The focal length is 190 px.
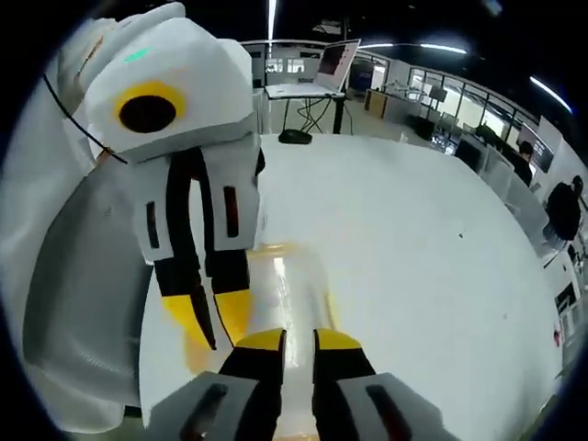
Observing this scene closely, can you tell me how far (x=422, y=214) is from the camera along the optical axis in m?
0.345

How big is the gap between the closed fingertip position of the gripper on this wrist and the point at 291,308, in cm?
9.6

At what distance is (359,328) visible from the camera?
0.201 metres

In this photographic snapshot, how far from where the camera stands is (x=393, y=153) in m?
0.543

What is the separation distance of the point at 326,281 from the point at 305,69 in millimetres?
6048

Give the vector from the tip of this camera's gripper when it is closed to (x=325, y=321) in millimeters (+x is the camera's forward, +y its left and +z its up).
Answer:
(80, -24, -44)

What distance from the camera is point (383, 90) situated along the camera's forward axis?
3.805 meters

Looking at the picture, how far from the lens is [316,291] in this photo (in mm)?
233

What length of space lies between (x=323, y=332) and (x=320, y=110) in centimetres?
365.8

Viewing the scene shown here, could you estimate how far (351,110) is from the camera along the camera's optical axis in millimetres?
4195

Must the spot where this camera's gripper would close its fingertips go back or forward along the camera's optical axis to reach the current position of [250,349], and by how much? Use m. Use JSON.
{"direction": "back", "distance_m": 0.051}

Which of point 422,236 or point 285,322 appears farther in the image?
point 422,236

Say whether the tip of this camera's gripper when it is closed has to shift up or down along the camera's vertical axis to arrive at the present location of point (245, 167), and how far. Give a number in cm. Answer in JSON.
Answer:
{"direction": "up", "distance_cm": 9.0}

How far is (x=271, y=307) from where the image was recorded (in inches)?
8.54

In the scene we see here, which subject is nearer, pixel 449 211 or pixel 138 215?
pixel 138 215

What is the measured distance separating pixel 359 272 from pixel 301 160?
31.9 cm

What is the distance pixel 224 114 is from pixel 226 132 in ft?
0.045

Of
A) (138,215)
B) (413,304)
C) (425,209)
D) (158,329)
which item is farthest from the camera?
(425,209)

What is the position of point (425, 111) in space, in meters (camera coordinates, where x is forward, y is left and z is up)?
(3.345, -3.327, 3.158)

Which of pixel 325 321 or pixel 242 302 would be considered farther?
pixel 325 321

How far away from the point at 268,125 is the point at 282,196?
2259 mm

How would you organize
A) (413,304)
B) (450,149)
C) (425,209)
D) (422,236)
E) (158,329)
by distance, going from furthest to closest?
(450,149) > (425,209) > (422,236) > (413,304) > (158,329)

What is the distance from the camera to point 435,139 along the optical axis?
3514 mm

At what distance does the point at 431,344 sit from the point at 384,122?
5028mm

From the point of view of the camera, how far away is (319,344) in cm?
9.4

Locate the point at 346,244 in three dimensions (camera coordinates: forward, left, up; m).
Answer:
(0.284, -0.077, -0.015)

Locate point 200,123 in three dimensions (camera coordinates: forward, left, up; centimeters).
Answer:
(6.4, 3.9, 4.6)
